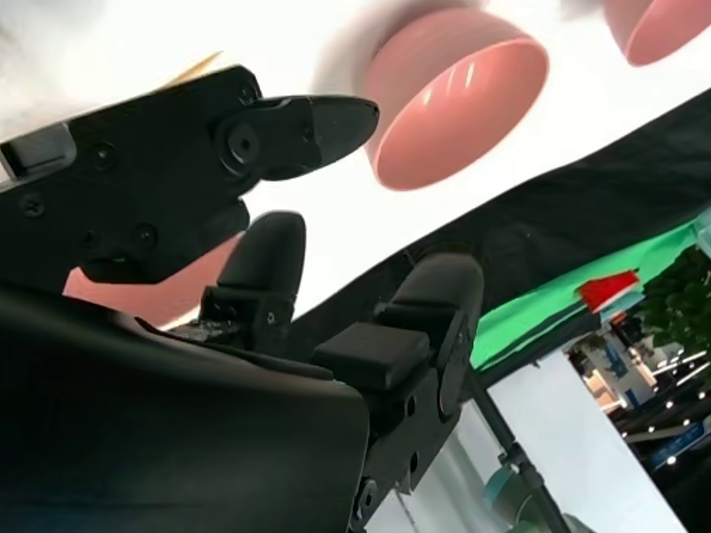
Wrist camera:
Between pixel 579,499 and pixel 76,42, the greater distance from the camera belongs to pixel 579,499.
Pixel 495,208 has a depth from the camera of 90.4 cm.
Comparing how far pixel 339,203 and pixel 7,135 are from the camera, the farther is pixel 339,203.
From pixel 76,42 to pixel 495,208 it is 76.4 cm.
